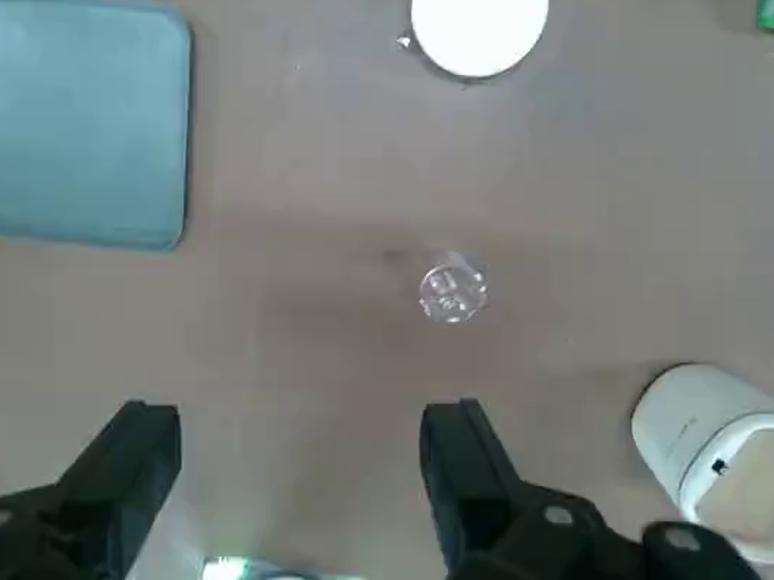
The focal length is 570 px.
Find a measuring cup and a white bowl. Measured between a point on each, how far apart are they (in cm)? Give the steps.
Measuring cup: pixel (456, 288), depth ≈ 60.5 cm
White bowl: pixel (480, 5), depth ≈ 53.4 cm
Gap across the image ≈ 27.5 cm
Depth gap = 60.5 − 53.4 = 7.1 cm
Total distance = √(gap across the image² + depth gap²) = √(27.5² + 7.1²) = 28.4 cm
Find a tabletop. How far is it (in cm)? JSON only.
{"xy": [307, 361], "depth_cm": 63.0}
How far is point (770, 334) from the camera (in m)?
0.598
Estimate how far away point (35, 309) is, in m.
0.634
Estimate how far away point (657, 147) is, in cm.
56.5
